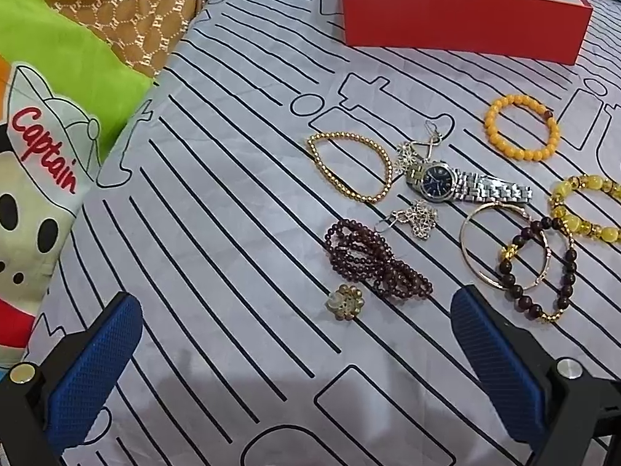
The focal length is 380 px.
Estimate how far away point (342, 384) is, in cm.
17.0
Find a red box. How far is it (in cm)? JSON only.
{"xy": [462, 18], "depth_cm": 27.4}
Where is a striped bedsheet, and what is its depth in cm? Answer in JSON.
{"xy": [232, 273], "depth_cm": 21.6}
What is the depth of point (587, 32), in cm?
30.1
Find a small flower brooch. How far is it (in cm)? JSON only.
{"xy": [345, 302], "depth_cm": 19.2}
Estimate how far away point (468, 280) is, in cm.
19.2
